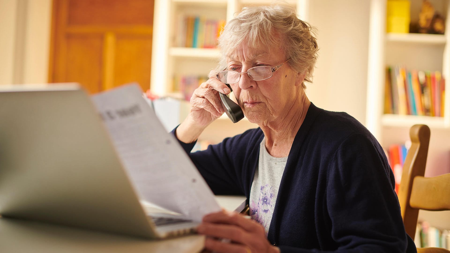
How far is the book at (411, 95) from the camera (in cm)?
227.5
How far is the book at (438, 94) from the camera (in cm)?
224.6
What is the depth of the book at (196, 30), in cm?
253.7
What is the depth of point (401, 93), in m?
2.285
